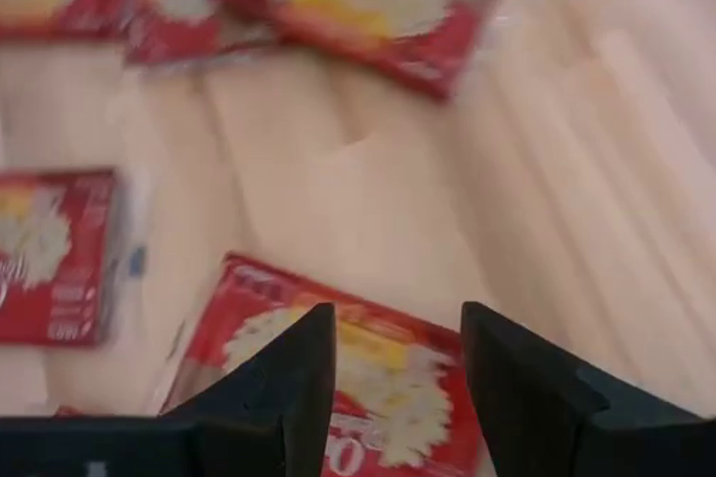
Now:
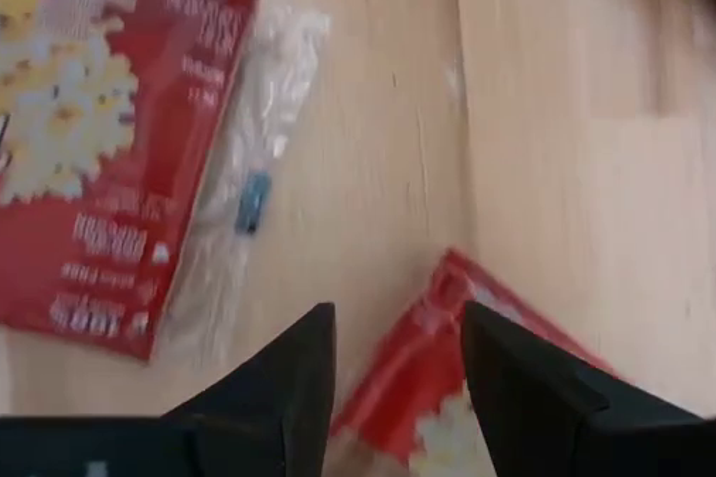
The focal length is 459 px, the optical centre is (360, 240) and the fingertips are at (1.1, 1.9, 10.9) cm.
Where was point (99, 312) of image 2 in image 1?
[68, 327]
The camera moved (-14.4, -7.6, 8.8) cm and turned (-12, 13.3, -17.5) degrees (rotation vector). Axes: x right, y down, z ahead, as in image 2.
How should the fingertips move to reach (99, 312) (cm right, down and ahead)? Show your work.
Match in image 1: (68, 327)
Lens distortion: small
Without the rotation = (68, 327) rotated by (12, -13.3, 17.5) degrees = (-112, 109)
Parallax in x = -112 - 99 = -211 px
Pixels from centre = -112 - 360 = -472 px
Depth = (focal length × move right - pixels from centre × move ahead) / parallax = (459 × (-14.4) - (-472) × 8.8) / (-211) = (-6609.6 - (-4153.6)) / (-211) = -2456 / (-211) = 11.6 cm
Right of the camera = (x - centre x) × depth / focal length = (99 - 360) × 11.6 / 459 = -6.6 cm
Down from the camera = (y - centre y) × depth / focal length = (312 - 240) × 11.6 / 459 = 1.8 cm
Offset = (right, down, depth) - fingertips = (-6.6, 1.8, 11.6) - (1.1, 1.9, 10.9) = (-7.7, -0.1, 0.7) cm
Is that point where the fingertips would close? no
